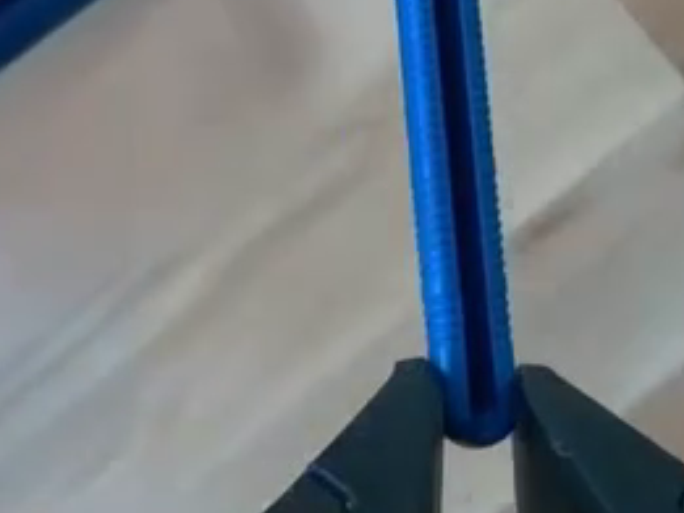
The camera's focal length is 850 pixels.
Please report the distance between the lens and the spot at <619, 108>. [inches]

6.9 inches or so.

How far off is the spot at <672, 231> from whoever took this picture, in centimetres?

Approximately 17.4 centimetres.

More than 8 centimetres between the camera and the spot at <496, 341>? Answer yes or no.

yes

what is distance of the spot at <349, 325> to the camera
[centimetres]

Its depth is about 17.6 centimetres.

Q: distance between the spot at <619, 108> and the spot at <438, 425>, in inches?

I get 4.4 inches.

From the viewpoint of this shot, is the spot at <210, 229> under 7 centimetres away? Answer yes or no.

no

